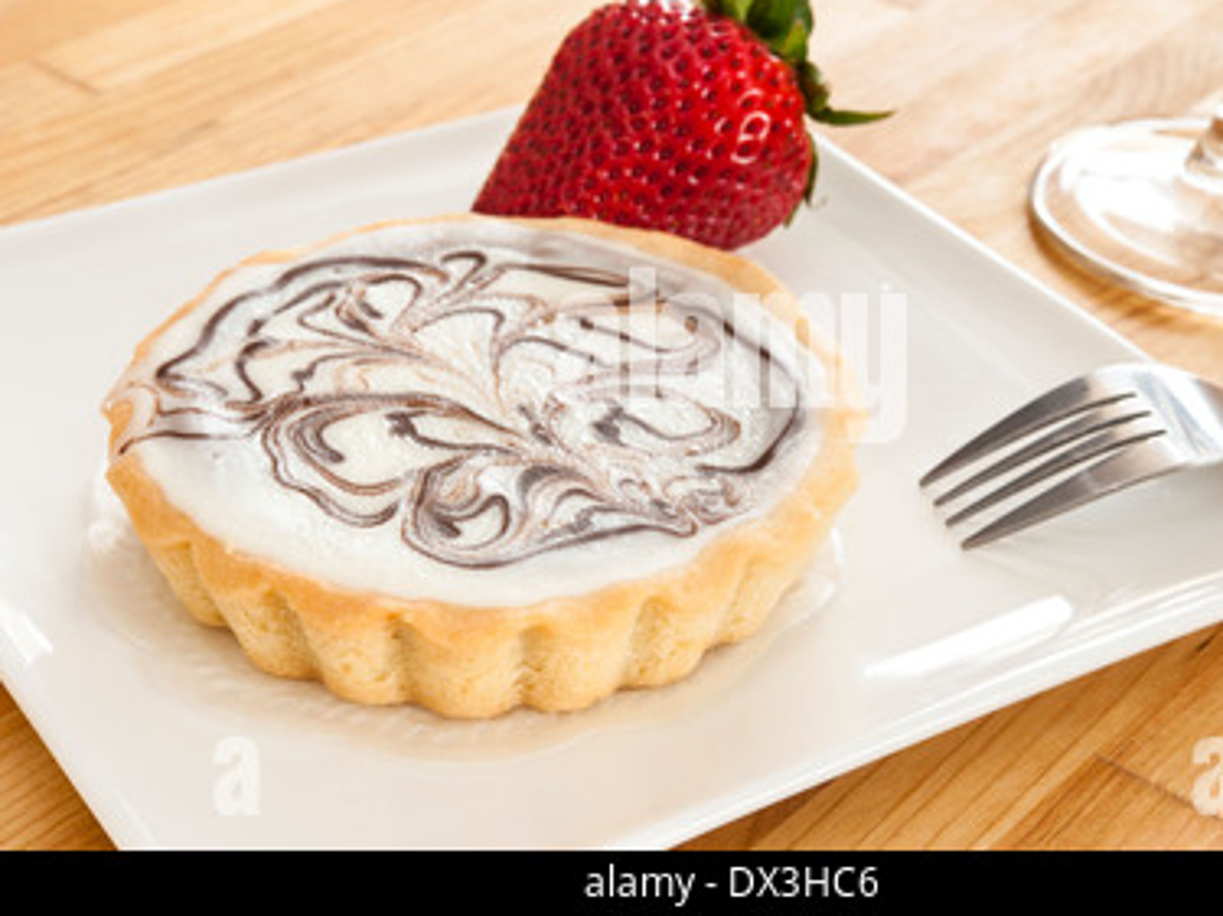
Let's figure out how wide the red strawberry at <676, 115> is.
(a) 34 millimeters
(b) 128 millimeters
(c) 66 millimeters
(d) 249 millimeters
(a) 34 millimeters
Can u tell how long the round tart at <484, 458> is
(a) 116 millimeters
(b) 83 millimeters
(b) 83 millimeters
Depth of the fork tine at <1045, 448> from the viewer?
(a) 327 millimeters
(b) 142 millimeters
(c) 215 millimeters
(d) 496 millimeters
(a) 327 millimeters
